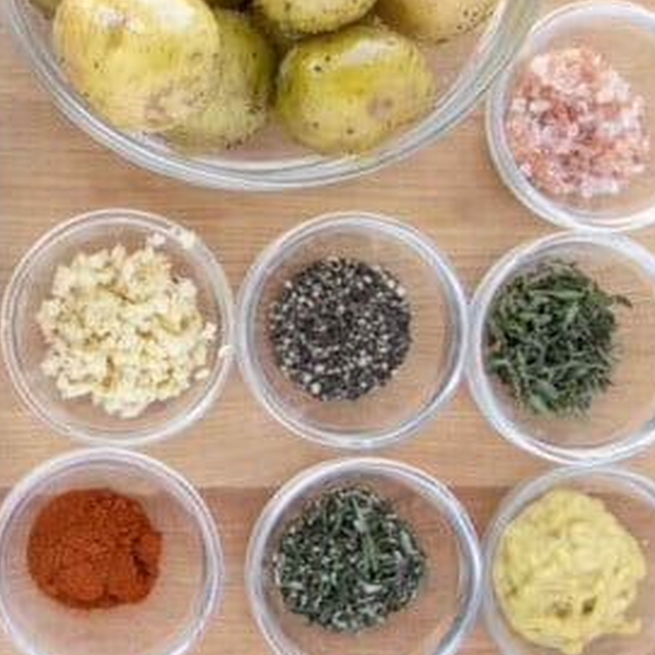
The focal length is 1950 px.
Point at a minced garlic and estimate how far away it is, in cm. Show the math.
Position in the image: (124, 329)
Endpoints: (49, 291), (206, 373)
Span in pixels = √((206 − 49)² + (373 − 291)²) = 177 px
Actual span ≈ 6.9 cm
Distance = focal length × actual span ÷ span in pixels = 1950 × 6.9 ÷ 177 = 76.0 cm
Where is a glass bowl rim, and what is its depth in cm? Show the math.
Position in the image: (460, 547)
Endpoints: (274, 494), (458, 648)
Span in pixels = √((458 − 274)² + (648 − 494)²) = 240 px
Actual span ≈ 9.5 cm
Distance = focal length × actual span ÷ span in pixels = 1950 × 9.5 ÷ 240 = 77.2 cm
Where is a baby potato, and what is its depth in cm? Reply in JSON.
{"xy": [138, 47], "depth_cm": 61.5}
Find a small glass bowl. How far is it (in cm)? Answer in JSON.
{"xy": [397, 632], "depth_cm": 78.1}
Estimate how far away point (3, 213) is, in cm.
76.3
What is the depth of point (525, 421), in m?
0.772
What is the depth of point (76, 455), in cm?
76.2
